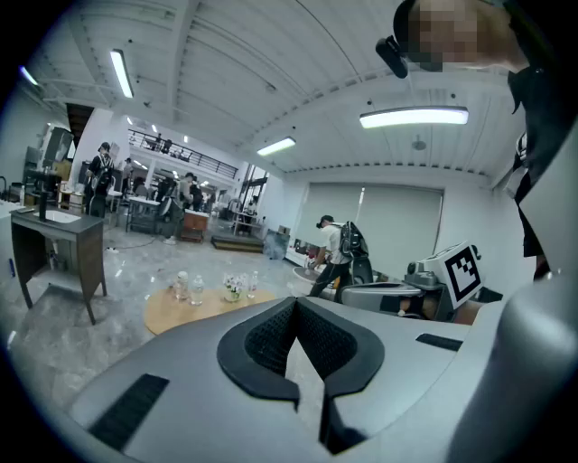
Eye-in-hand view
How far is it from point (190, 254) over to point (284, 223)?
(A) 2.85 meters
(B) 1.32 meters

(A) 2.85 meters

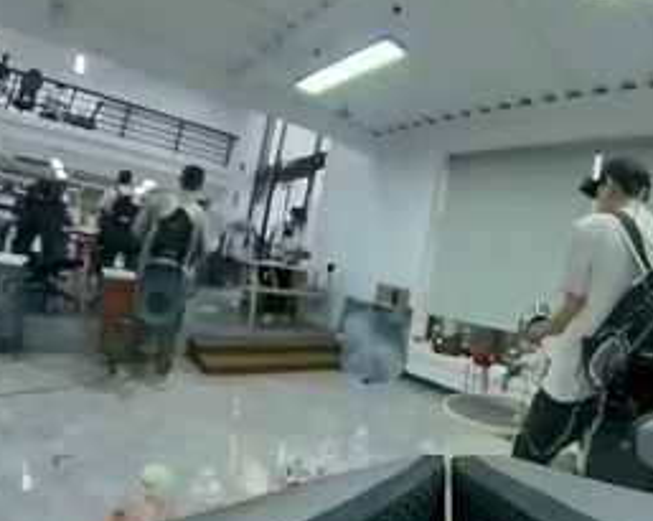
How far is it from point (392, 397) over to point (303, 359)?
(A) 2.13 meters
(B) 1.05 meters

(B) 1.05 meters

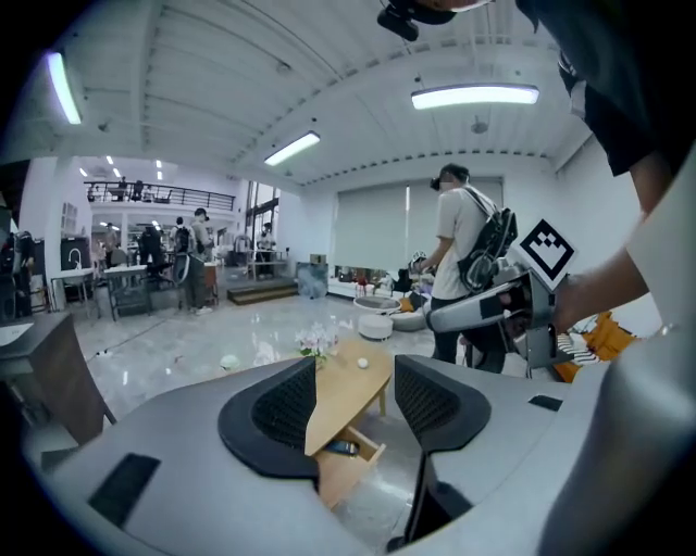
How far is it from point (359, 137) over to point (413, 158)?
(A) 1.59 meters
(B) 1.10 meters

(B) 1.10 meters

